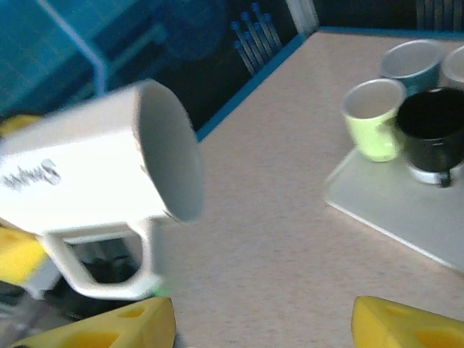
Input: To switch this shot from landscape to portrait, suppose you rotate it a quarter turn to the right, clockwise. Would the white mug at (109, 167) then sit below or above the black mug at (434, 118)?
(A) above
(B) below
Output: A
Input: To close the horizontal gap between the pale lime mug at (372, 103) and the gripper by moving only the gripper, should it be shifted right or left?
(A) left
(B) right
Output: B
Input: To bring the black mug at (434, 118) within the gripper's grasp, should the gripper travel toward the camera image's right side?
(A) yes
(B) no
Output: A
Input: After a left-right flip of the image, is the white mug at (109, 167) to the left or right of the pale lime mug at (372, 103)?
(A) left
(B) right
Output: B
